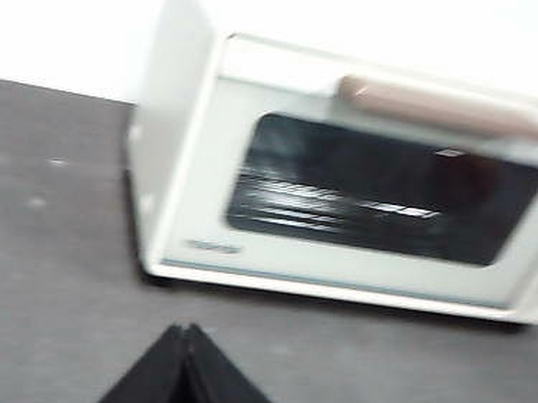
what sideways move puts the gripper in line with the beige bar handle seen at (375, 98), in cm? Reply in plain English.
11.2 centimeters right to line up with the beige bar handle.
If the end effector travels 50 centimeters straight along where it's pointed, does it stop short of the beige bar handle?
nope
